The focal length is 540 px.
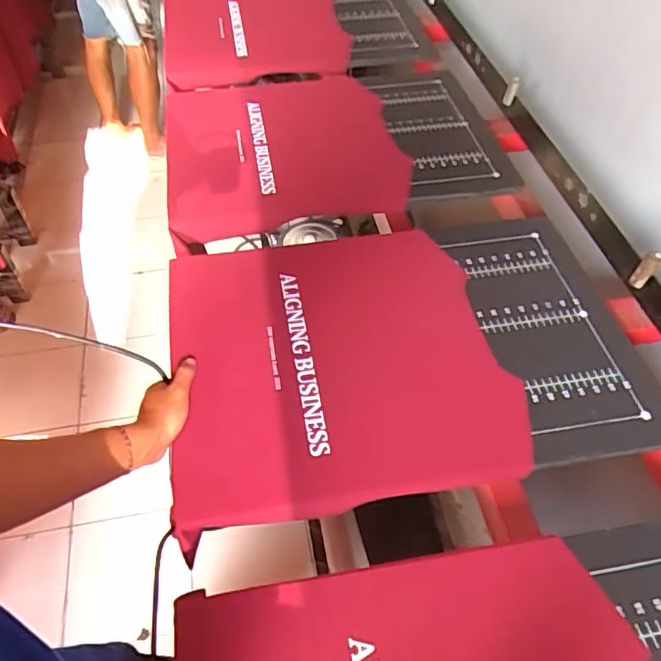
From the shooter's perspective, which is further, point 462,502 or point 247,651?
point 462,502

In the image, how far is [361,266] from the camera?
0.79 m

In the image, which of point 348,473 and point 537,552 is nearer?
point 537,552

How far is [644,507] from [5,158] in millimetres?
2018

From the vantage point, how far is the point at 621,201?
0.96m

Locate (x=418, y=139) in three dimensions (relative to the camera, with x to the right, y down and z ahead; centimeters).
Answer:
(17.6, -38.3, 110.0)

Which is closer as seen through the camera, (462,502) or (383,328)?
(383,328)

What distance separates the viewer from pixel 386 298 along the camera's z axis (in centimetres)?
74.6

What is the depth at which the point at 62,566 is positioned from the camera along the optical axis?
1.46 metres

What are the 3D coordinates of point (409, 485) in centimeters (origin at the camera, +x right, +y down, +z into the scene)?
(8.6, 17.0, 59.7)

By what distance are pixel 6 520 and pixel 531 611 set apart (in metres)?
0.48

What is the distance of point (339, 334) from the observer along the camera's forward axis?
72.6 cm

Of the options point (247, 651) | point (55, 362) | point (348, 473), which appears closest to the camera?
point (247, 651)

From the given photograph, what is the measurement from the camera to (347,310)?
747 mm

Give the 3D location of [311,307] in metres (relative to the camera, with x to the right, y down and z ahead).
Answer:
(-0.027, -0.031, 0.759)

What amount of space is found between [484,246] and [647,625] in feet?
1.75

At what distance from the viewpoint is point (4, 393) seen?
6.678ft

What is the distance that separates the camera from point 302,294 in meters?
0.78

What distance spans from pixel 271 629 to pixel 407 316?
41.0 centimetres

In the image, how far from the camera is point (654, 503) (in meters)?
0.65

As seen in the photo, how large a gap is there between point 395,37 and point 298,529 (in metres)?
1.22

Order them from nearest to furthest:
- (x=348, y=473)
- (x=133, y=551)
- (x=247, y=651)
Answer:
1. (x=247, y=651)
2. (x=348, y=473)
3. (x=133, y=551)

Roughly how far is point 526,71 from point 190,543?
1189 millimetres
